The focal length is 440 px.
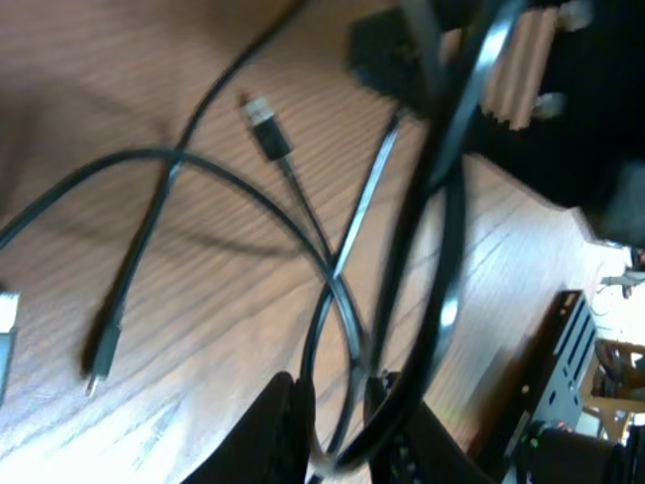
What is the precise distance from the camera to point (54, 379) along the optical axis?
171 millimetres

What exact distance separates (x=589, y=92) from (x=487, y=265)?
0.294 m

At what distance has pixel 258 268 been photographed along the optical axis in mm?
233

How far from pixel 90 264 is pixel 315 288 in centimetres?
11.8

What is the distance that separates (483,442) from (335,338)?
0.183 m

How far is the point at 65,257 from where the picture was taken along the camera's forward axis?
178mm

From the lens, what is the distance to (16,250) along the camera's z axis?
16.8 cm

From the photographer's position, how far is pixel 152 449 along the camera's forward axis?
191 mm

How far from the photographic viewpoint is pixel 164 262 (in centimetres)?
20.2

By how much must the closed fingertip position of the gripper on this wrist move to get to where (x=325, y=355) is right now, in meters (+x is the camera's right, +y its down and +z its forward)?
(-0.001, 0.033, 0.160)

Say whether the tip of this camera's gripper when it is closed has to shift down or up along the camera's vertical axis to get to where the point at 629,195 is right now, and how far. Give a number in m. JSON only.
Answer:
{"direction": "up", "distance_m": 0.043}

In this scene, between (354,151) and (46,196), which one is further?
(354,151)

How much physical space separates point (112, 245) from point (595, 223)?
0.178 m

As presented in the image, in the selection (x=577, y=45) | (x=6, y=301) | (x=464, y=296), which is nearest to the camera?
(x=577, y=45)

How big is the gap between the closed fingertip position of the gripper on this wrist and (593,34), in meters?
0.101

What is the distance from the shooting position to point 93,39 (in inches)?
7.57

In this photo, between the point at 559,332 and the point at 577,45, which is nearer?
the point at 577,45

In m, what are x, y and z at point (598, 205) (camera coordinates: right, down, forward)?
(0.060, -0.008, 0.091)

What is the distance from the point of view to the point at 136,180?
19.8 cm

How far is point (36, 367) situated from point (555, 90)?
0.197 meters

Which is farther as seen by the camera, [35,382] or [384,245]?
[384,245]

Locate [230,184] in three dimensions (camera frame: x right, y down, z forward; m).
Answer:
(-0.047, -0.029, 0.228)

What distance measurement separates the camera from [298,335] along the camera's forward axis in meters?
0.245

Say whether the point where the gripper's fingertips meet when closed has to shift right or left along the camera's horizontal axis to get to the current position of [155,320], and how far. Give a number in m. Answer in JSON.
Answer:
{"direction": "left", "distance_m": 0.077}

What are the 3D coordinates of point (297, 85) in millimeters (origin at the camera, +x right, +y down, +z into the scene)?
(-15, -94, 262)

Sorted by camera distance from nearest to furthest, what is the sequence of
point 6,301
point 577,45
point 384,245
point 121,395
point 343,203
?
point 577,45 < point 6,301 < point 121,395 < point 343,203 < point 384,245

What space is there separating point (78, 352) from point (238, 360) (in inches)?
2.83
